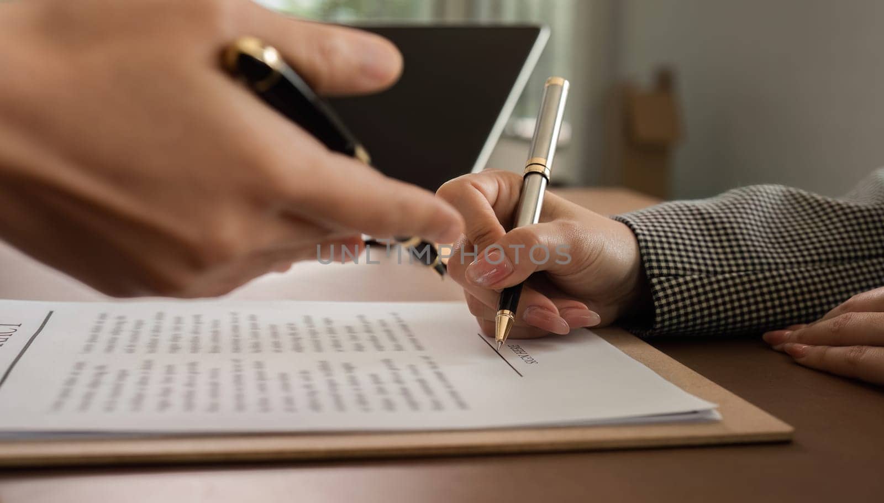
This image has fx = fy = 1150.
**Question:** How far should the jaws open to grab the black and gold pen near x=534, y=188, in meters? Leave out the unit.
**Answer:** 0.010

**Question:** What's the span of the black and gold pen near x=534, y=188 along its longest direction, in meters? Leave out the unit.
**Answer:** 0.133

